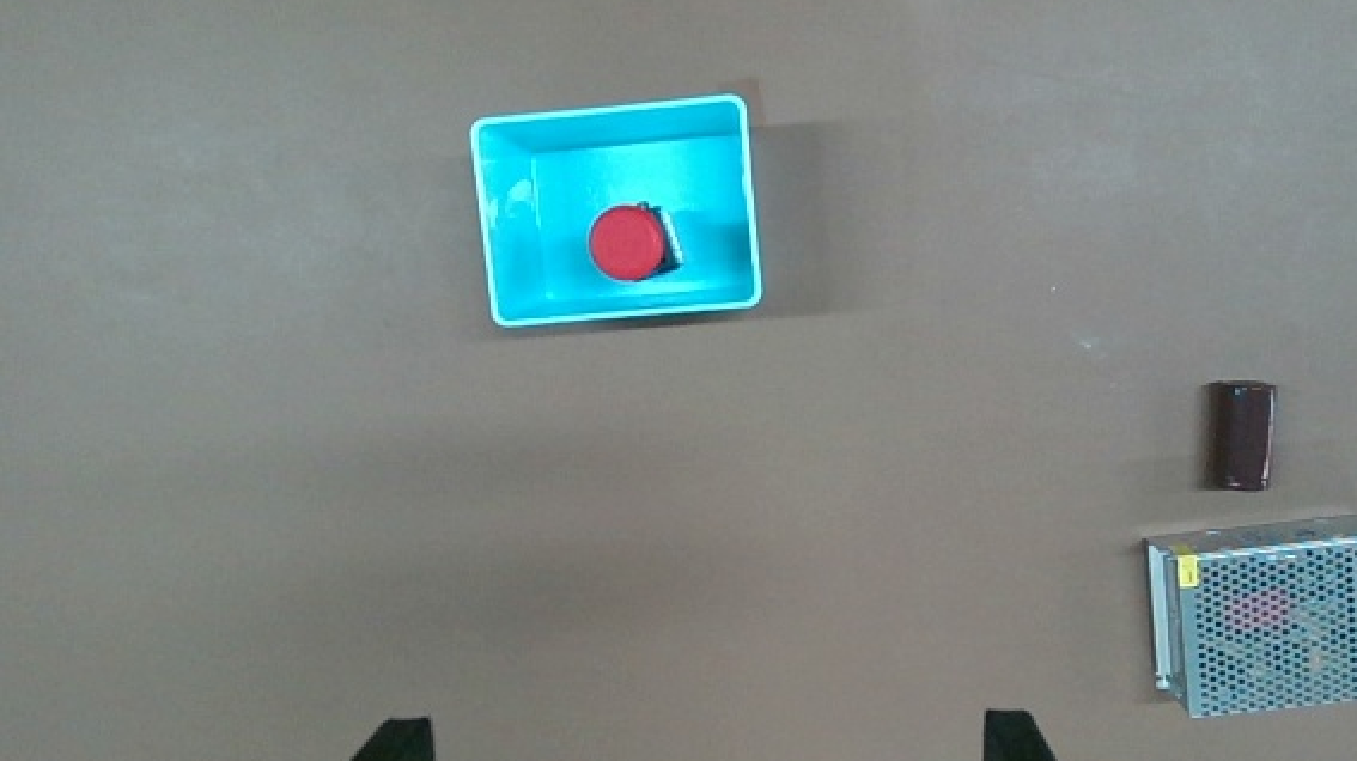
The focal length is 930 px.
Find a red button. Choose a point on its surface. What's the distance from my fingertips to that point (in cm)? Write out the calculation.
Where the fingertips would meet: pixel (715, 736), depth ~ 16.4 cm
Red button: pixel (625, 233), depth ~ 47.6 cm
Ahead = object depth - fingertip depth = 47.6 - 16.4 = 31.2 cm
Right of the fingertips ~ -6.5 cm
Down from the fingertips ~ -14.1 cm
Distance = sqrt(ahead**2 + right**2 + down**2) = sqrt(31.2**2 + (-6.5)**2 + (-14.1)**2) = 34.8 cm
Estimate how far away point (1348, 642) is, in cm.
52.9
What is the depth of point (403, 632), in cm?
59.2
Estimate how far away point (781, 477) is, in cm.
56.6
